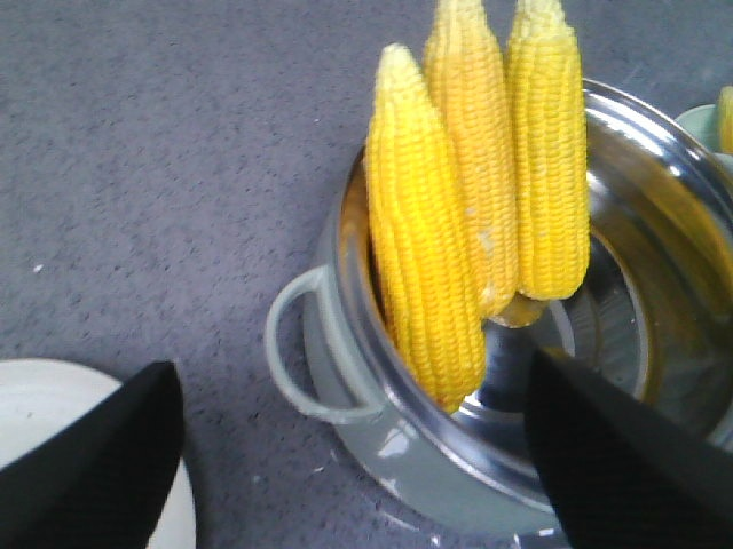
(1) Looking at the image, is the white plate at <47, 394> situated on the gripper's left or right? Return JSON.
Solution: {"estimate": "left"}
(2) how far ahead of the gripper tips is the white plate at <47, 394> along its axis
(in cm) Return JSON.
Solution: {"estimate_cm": 17.5}
